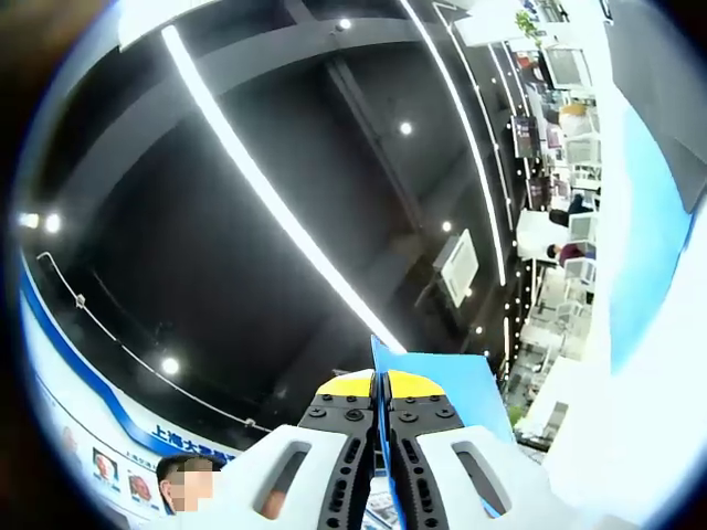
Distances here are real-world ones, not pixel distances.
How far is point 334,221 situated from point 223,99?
1.879 meters

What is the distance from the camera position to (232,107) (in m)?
1.555

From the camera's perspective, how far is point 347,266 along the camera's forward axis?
9.053ft

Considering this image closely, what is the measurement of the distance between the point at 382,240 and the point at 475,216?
2.430m

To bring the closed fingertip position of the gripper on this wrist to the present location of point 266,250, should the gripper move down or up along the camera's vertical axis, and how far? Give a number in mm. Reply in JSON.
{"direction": "up", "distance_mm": 240}

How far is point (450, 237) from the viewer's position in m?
3.906

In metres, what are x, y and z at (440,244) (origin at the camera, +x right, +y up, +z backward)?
(1.068, 0.395, -3.757)

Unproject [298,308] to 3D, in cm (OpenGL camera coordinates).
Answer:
(-86.1, -45.1, -248.9)

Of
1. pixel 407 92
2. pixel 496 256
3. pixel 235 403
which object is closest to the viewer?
pixel 235 403

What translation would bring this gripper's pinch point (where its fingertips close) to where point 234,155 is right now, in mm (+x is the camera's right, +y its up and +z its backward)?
(-989, 841, -1132)

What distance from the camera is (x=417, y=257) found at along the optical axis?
3.460m

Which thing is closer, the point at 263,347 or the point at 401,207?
the point at 263,347

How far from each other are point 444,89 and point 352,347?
4784 millimetres

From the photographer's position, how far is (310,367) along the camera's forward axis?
267.3 centimetres

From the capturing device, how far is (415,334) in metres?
3.732

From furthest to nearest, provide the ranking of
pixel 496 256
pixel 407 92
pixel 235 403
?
pixel 496 256
pixel 407 92
pixel 235 403

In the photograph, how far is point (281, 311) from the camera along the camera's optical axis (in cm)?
236.3

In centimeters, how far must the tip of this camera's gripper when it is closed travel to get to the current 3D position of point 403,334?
359.1

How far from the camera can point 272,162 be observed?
1997 millimetres

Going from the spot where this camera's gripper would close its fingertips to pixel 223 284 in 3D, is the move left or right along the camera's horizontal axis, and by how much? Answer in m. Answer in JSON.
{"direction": "left", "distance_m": 1.492}

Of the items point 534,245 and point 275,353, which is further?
point 534,245

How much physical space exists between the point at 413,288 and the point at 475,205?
2.271 metres

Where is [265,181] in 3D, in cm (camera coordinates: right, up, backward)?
(-79.0, 62.4, -145.9)

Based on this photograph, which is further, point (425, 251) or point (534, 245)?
point (534, 245)

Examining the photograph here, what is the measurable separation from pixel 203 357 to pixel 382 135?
11.185 ft

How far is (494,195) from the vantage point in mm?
4780

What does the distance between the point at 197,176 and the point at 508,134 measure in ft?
23.984
